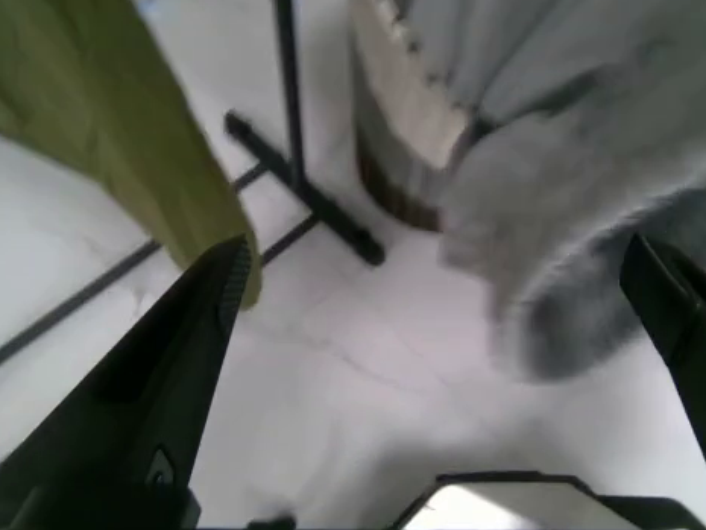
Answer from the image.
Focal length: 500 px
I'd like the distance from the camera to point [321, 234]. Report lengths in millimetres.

894 mm

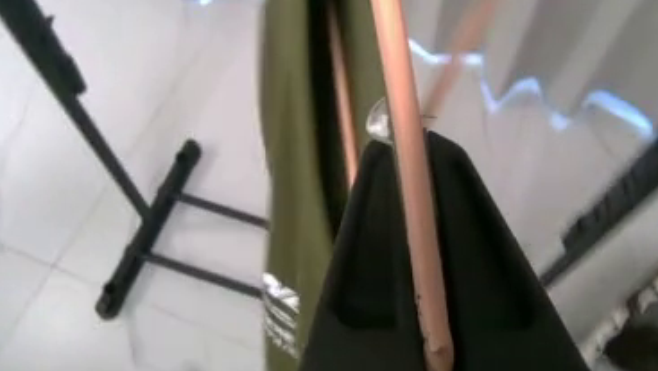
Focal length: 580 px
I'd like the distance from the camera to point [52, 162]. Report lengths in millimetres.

1307 mm

